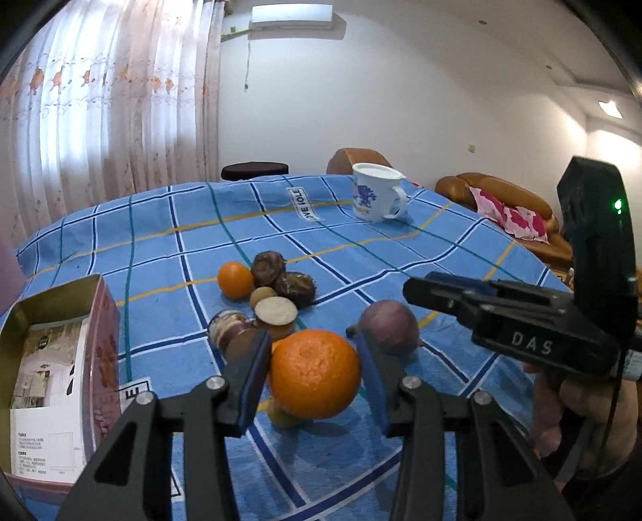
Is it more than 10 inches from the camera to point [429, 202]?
Yes.

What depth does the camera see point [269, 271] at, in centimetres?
24.4 centimetres.

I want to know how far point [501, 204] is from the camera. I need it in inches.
72.6 inches.

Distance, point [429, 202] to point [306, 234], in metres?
0.280 metres.

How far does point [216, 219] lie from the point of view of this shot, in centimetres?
38.3 centimetres.

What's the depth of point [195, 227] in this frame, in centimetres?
36.2 centimetres.

